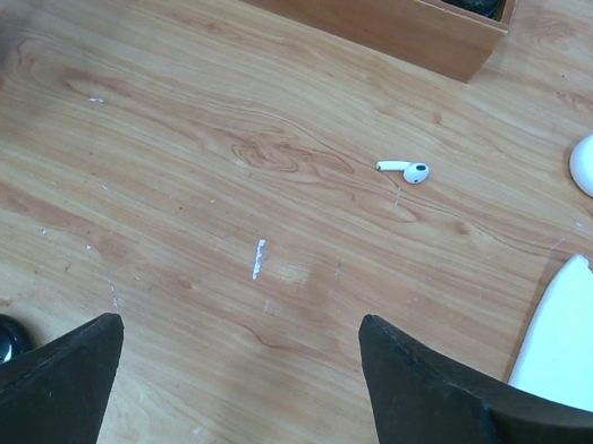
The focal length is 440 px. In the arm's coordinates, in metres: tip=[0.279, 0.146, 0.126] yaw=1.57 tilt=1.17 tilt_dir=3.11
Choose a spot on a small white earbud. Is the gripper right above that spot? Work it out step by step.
Small white earbud: at (416, 172)
Going straight down, the gripper lands at: (233, 361)
Gap right in the picture: about 0.115 m
Gap up in the picture: about 0.118 m
Picture right, in the arm's axes = (cos(yaw), sin(yaw)) = (cos(1.57), sin(1.57)) = (0.001, 1.000)
Picture up, in the arm's axes = (-sin(yaw), cos(yaw)) = (-1.000, 0.001)
Move = gap right * picture right + gap up * picture up = 0.115 * (0.001, 1.000) + 0.118 * (-1.000, 0.001) = (-0.118, 0.115) m
Goal = tip + move = (0.279, 0.146) + (-0.118, 0.115) = (0.161, 0.261) m
Length of the move = sqrt((-0.118)^2 + 0.115^2) = 0.165 m
Lined up (within 0.02 m)? 0.165 >= 0.02, so no
